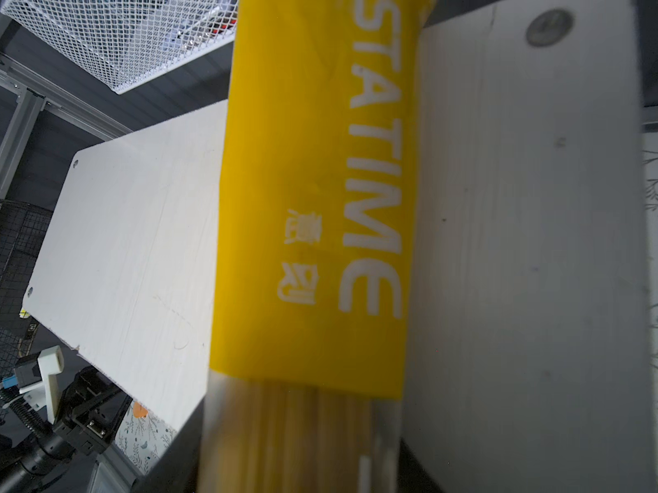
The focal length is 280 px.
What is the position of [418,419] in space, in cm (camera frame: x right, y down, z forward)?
(2.8, 5.3, 9.7)

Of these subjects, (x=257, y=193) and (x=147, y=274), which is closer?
(x=257, y=193)

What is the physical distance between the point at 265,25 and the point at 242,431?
100 millimetres

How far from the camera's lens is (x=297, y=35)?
0.076 meters

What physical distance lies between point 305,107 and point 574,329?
92 mm

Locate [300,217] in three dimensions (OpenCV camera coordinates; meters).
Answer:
(-0.008, -0.007, 0.069)

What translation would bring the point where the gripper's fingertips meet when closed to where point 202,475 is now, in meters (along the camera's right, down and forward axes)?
(-0.013, -0.001, -0.035)

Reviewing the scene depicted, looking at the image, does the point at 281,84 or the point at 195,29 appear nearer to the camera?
the point at 281,84

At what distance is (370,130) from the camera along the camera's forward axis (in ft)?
0.245

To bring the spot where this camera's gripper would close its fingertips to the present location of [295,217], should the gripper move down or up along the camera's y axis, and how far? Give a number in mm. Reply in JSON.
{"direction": "up", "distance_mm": 55}

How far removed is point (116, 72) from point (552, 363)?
1.271ft

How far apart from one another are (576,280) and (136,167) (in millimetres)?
293

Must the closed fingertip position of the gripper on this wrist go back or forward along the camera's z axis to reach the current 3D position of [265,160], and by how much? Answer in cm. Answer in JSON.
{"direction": "back", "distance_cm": 2.3}

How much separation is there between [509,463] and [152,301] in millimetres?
190

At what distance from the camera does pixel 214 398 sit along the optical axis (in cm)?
6.2

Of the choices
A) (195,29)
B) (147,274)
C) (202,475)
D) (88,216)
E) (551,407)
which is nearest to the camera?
(202,475)

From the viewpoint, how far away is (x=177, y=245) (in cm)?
17.4

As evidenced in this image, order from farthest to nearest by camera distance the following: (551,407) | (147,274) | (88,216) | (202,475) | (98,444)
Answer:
(98,444) → (88,216) → (147,274) → (551,407) → (202,475)

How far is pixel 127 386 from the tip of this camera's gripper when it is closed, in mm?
140

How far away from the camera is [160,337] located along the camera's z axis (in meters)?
0.161

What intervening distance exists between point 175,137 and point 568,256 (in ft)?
0.797

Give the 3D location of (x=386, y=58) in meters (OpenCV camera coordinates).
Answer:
(0.015, -0.049, 0.078)

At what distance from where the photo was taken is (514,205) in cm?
9.6

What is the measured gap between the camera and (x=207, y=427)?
0.062 metres

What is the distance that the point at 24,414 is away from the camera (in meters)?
0.316

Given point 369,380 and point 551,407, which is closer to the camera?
point 369,380

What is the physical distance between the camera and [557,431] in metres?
0.084
